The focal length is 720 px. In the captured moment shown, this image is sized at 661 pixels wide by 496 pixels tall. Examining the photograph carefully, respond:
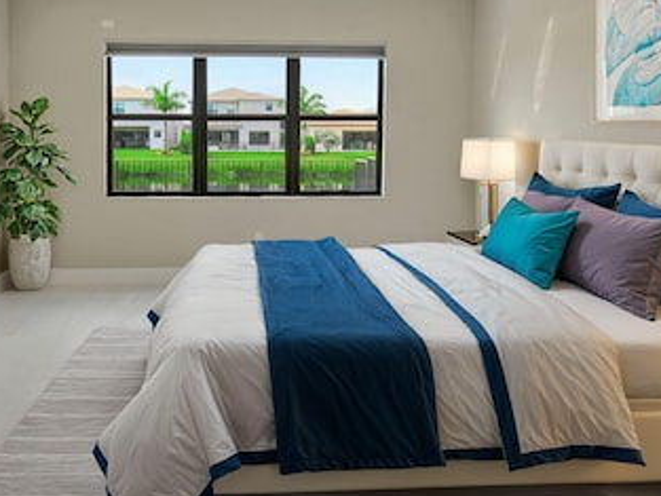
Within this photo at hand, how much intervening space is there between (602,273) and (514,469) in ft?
3.38

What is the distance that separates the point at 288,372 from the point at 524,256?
1502mm

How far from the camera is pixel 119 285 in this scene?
5869 millimetres

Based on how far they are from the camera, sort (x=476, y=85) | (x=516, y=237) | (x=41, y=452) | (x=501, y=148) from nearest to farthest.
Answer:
(x=41, y=452) → (x=516, y=237) → (x=501, y=148) → (x=476, y=85)

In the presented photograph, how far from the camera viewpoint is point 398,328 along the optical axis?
8.15ft

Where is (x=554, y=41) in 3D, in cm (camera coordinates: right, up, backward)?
(140, 131, -454)

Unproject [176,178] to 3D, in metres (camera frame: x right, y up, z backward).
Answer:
(-1.33, 0.60, -6.05)

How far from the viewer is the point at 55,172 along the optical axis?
226 inches

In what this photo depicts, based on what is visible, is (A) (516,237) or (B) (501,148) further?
(B) (501,148)

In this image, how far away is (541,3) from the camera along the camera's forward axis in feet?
15.5

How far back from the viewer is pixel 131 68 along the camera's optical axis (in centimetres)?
586

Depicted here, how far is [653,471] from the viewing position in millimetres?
2597

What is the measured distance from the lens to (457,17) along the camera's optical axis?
600cm

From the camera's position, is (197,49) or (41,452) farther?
(197,49)

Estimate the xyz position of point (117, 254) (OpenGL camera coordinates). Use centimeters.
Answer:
(-180, -5, -593)

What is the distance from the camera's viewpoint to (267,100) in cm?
608

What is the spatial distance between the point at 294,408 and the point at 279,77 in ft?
13.9

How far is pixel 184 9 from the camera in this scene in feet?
18.7

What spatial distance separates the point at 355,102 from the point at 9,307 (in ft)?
10.6

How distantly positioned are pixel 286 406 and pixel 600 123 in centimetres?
267

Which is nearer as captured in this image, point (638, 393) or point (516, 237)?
point (638, 393)

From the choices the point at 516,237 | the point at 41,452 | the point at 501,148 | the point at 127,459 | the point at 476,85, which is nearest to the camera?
the point at 127,459

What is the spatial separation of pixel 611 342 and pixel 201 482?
4.67ft
